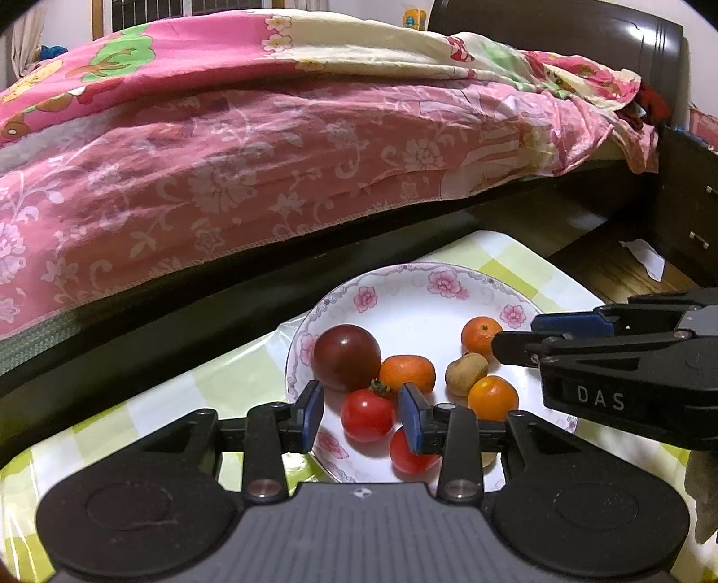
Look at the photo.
Camera distance of point <599, 429>?
Answer:
18.6 cm
the depth at point <353, 99>?
Answer:
22.1 cm
For this image, determine the depth of point <95, 266>.
Answer:
15.9 cm
